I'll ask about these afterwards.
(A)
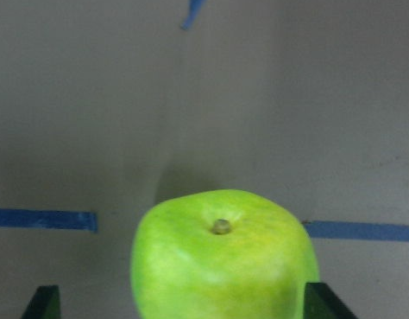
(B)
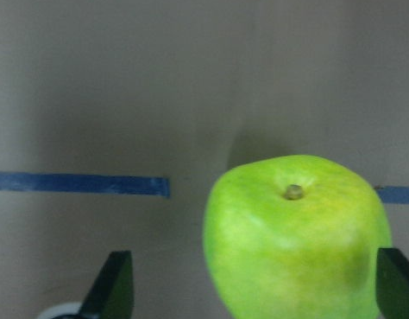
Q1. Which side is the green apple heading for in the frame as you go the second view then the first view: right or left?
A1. Left

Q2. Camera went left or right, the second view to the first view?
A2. Right

